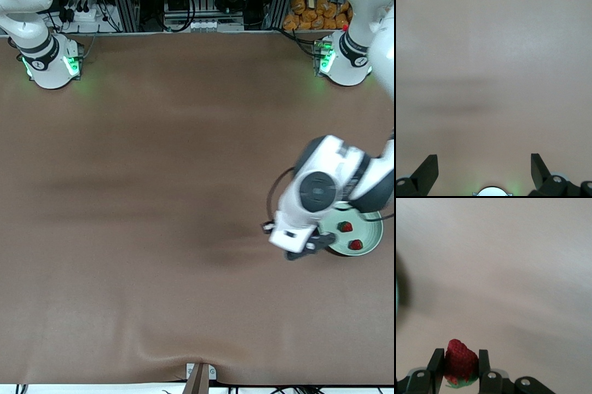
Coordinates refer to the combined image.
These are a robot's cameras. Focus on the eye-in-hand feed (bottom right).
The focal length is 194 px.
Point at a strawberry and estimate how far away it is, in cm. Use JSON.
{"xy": [459, 361], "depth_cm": 14.7}
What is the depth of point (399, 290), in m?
0.288
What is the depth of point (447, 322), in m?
0.292
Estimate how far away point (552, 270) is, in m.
0.259
